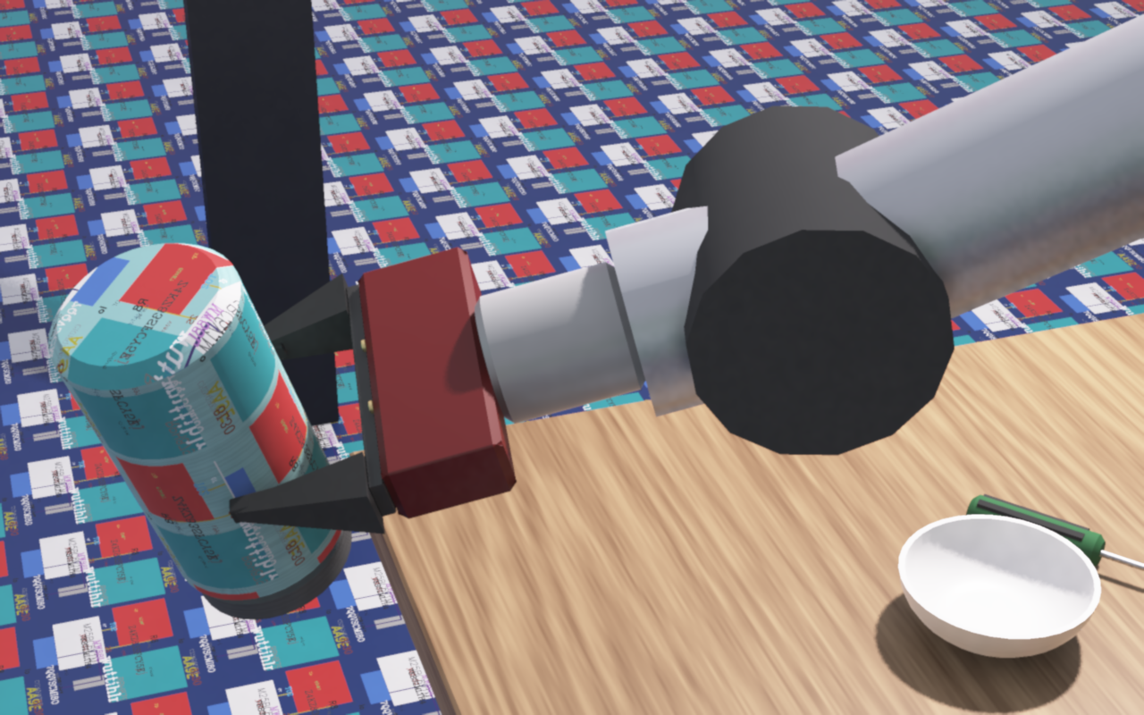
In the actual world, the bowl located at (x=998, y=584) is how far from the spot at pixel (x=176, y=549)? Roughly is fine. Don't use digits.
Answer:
Nineteen inches.
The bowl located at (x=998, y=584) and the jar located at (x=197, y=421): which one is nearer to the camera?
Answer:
The jar.
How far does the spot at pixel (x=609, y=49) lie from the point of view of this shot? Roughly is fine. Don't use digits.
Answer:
One hundred thirty-eight inches.
